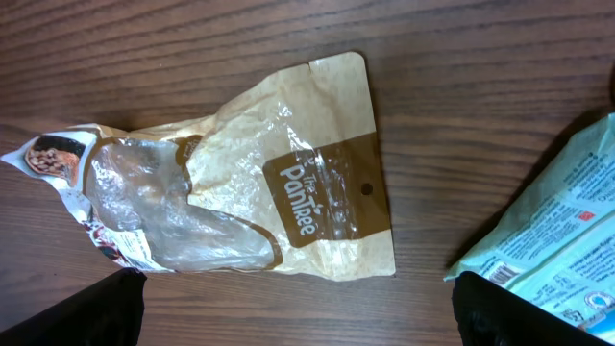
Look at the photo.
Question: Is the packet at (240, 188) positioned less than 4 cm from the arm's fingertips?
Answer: Nope.

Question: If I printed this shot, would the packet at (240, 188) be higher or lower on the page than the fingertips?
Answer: Higher.

